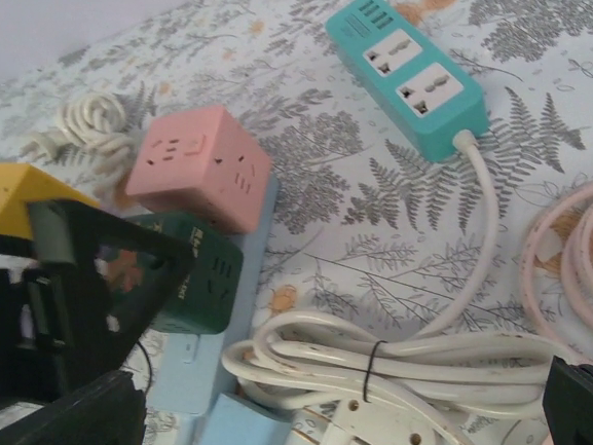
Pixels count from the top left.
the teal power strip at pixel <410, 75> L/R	right
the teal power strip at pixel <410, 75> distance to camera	0.295 m
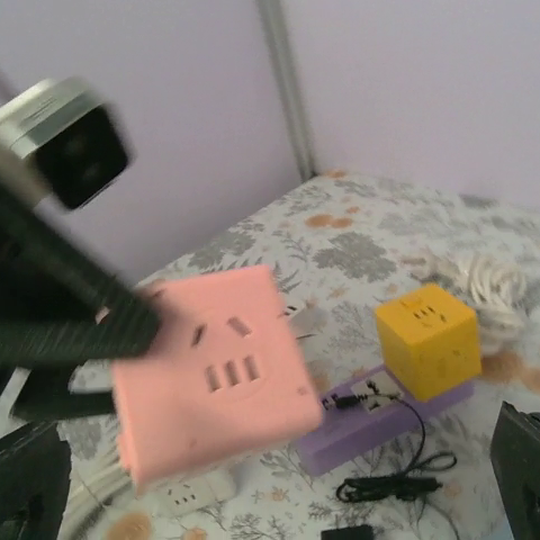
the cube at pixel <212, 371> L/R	left
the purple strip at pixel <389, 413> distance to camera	0.379 m
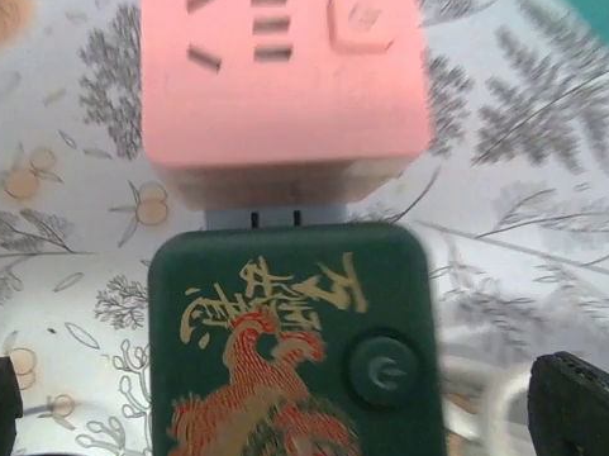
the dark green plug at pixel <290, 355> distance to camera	0.103 m
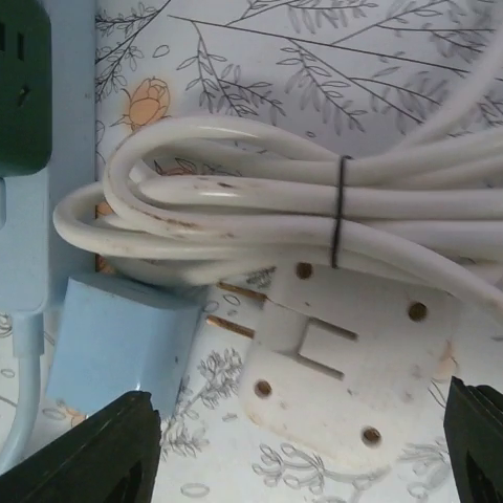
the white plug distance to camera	0.136 m
